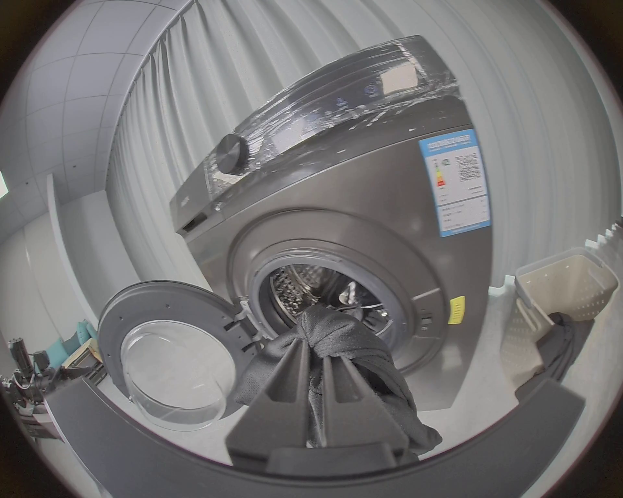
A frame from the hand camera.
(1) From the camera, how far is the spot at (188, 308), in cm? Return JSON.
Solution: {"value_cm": 31.2}
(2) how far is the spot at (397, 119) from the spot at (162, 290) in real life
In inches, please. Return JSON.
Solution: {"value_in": 19.4}
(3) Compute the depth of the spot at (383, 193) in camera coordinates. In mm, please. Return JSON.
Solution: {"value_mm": 177}
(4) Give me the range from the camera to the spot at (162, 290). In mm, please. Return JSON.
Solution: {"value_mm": 284}
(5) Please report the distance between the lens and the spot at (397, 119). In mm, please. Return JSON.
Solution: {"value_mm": 136}
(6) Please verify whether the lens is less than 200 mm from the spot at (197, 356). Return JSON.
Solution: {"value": false}
